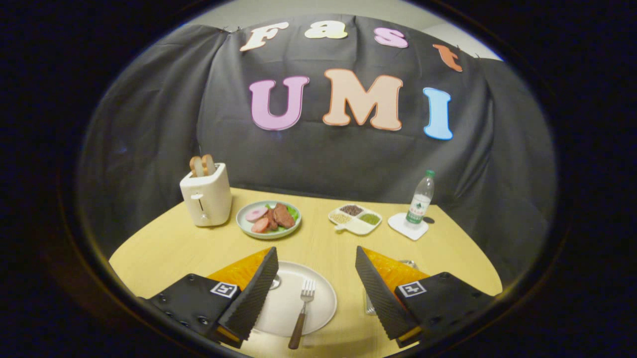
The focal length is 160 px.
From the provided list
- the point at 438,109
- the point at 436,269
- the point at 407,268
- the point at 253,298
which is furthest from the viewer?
the point at 438,109

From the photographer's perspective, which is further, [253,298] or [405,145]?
[405,145]

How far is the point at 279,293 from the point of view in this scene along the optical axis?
0.240 m

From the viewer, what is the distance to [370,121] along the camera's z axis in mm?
623

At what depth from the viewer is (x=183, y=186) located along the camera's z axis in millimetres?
336

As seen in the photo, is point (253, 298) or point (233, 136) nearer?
point (253, 298)

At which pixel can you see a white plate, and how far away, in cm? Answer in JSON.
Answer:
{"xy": [318, 303], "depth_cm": 22.3}

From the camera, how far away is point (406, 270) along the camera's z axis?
88 millimetres

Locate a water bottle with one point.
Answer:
(421, 200)

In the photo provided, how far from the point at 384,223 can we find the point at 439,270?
0.279 m

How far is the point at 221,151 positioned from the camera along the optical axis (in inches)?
28.85

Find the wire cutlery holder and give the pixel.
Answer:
(371, 304)

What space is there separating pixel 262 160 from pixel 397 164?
2.081 feet

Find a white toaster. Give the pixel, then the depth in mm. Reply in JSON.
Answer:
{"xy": [207, 196], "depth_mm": 371}

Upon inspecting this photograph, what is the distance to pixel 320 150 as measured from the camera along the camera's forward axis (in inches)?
27.40

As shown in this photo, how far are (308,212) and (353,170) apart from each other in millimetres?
302

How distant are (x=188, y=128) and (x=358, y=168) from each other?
0.942 m

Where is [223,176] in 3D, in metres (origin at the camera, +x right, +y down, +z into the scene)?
(-0.324, -0.035, 0.466)

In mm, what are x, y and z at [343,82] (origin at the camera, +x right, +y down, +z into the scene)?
(91, -508, 566)

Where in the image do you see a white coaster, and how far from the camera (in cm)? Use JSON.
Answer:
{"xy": [406, 230], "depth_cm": 46.6}

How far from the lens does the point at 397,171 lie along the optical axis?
69.5 centimetres

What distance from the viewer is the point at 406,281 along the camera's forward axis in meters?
0.075

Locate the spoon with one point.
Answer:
(274, 283)
